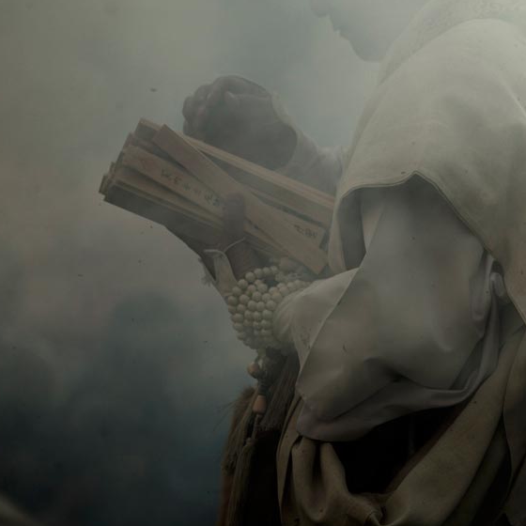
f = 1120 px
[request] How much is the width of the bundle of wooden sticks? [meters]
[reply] 0.11 metres
